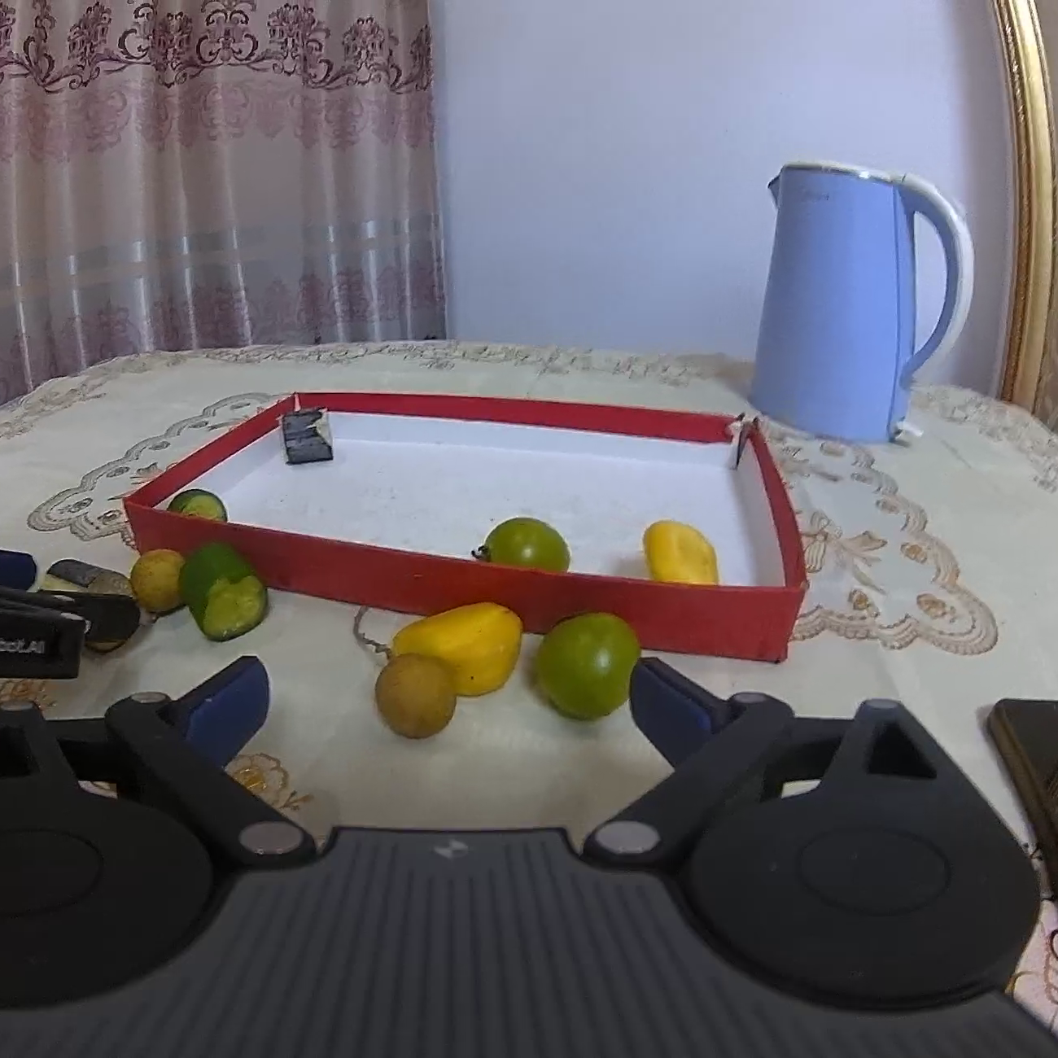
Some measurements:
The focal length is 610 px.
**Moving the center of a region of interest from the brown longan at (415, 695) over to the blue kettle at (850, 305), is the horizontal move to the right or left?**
Right.

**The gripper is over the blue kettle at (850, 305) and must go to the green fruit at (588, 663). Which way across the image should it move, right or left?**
Left.

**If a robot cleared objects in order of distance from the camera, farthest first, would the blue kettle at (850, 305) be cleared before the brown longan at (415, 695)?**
Yes.

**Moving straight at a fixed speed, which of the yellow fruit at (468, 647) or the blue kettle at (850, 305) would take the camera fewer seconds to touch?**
The yellow fruit.

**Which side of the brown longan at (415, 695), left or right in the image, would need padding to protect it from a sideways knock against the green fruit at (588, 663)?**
Right.

